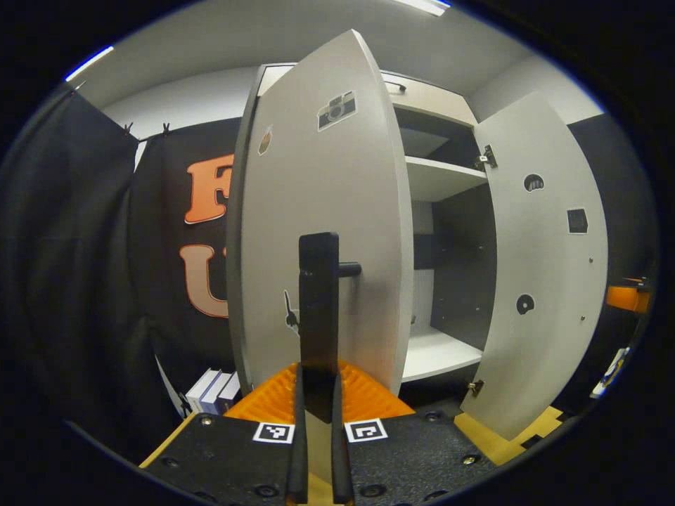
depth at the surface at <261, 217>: 216 millimetres
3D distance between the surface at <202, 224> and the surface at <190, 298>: 329 millimetres
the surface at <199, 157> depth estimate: 730 millimetres
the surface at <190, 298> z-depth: 716 millimetres
